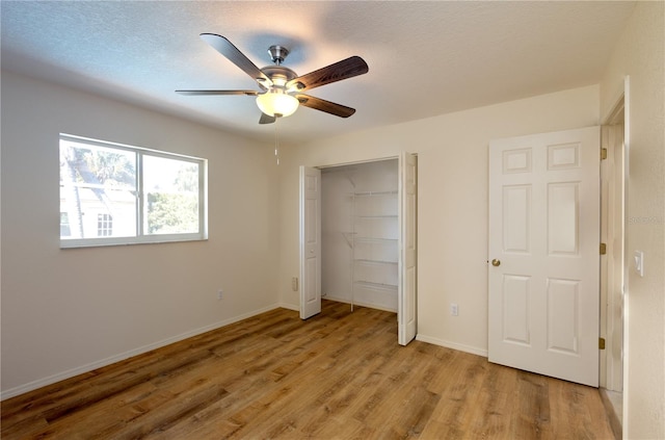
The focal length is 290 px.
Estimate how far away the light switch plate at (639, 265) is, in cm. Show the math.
Opposite edges: (640, 251), (640, 277)
Actual size ≈ 12.5 cm
Apparent size = 277 - 251 = 26 px
Distance = focal length · actual size / apparent size = 290 · 12.5 / 26 = 139.4 cm
